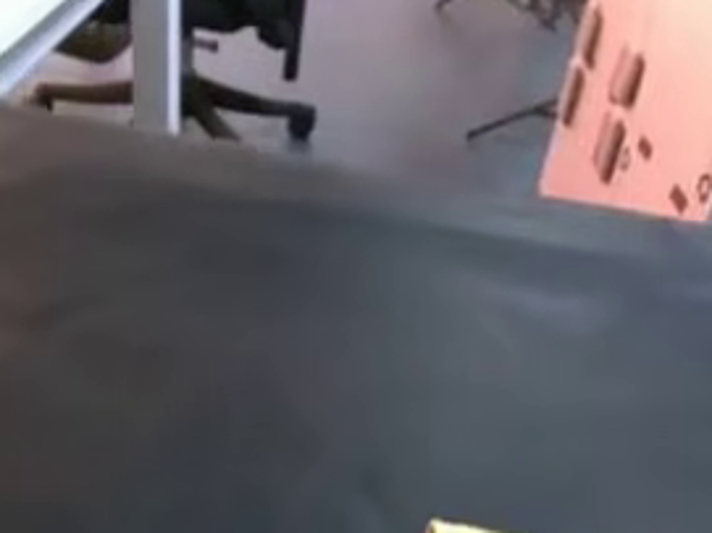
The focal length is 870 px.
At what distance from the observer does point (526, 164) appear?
2.23 meters

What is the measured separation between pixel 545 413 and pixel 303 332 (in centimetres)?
8.6

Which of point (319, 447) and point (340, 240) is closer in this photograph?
point (319, 447)

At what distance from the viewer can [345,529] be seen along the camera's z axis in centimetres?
23.2

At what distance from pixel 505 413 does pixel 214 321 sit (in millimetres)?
102

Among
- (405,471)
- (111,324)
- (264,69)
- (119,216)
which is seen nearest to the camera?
(405,471)

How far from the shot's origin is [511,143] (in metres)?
2.32

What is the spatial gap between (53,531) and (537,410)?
0.15 m

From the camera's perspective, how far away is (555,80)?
270.9 centimetres

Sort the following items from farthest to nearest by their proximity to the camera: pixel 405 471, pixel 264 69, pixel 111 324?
1. pixel 264 69
2. pixel 111 324
3. pixel 405 471

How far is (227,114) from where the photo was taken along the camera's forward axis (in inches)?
86.22

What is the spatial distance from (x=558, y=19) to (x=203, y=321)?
3.11 meters

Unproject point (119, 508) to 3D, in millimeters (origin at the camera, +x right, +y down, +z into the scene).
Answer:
(-62, 64, 229)

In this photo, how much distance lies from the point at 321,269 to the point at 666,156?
3.384 feet

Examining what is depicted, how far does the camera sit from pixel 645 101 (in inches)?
52.38

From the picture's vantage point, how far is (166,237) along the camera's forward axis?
0.33m

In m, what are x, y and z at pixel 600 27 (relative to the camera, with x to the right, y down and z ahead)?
(0.438, -0.424, 1.553)

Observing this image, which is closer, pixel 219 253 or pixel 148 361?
pixel 148 361

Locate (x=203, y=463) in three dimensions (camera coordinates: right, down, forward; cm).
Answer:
(-4.3, 5.6, 24.5)

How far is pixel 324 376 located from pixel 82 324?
8.0 cm

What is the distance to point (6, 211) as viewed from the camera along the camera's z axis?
33.2cm

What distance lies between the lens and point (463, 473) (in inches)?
9.95
